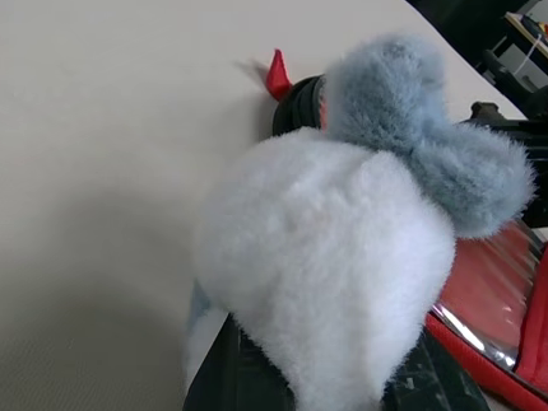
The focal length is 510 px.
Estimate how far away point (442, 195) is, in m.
0.072
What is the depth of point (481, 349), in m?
0.190
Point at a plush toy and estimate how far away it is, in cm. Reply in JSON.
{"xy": [329, 261], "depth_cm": 6.6}
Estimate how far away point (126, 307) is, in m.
0.132
